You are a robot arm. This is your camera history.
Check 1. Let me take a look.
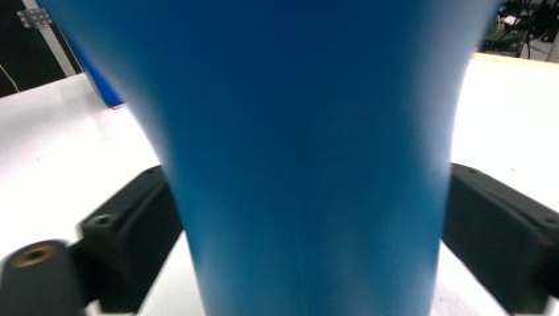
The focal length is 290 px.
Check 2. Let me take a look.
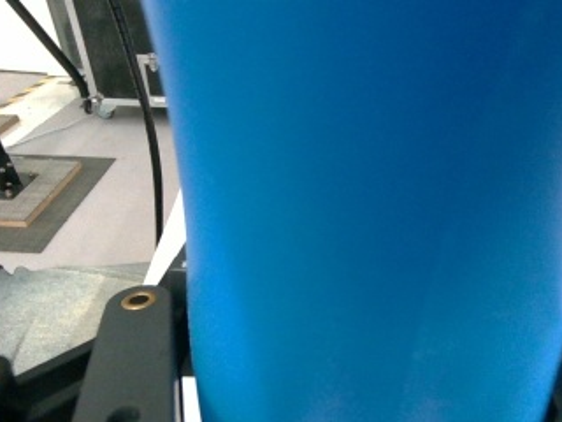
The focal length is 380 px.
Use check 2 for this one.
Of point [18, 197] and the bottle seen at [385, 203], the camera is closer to the bottle seen at [385, 203].
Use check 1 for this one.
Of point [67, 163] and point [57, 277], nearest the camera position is point [57, 277].
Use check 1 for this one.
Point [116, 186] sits 22 centimeters from the camera.
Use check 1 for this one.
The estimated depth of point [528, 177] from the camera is 18 centimeters.
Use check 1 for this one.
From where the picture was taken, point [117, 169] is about 24 centimeters away.
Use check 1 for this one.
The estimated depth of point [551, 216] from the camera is 6 centimeters.
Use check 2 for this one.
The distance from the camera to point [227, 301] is 6 centimeters.
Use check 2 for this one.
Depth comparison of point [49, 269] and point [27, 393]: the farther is point [49, 269].
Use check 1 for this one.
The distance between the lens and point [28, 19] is 137 centimeters.
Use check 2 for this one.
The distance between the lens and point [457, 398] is 6 centimeters.
